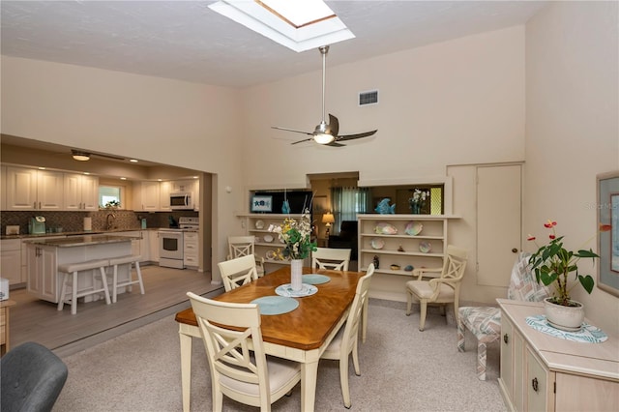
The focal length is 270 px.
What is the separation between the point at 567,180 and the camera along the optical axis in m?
2.47

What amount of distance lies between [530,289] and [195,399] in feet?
9.85

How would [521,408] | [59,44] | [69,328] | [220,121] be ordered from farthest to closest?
1. [220,121]
2. [69,328]
3. [59,44]
4. [521,408]

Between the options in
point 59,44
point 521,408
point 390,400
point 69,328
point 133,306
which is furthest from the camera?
point 133,306

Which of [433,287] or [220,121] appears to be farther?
[220,121]

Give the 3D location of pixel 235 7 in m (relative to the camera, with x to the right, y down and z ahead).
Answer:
(-0.77, -2.07, 2.86)

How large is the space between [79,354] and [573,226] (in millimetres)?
4785

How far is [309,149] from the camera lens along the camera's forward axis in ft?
15.9

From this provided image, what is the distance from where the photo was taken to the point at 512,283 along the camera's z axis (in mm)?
2715

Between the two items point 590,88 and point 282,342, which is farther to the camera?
point 590,88

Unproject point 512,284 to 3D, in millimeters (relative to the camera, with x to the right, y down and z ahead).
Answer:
(2009, 782, 2715)

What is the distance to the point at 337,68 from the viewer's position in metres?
4.61

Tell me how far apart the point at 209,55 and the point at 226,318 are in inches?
138

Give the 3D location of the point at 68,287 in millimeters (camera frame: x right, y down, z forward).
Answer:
(-3359, 1137, 3811)

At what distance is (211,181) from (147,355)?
348 centimetres

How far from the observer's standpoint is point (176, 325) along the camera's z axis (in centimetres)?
346

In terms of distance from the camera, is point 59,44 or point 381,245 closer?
point 59,44

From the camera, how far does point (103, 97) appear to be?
3.28m

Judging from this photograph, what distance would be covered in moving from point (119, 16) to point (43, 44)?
81 cm

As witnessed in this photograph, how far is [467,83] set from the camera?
379cm

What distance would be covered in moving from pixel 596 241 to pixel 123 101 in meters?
4.97

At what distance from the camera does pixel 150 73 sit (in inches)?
147

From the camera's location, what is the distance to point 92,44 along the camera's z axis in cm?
277
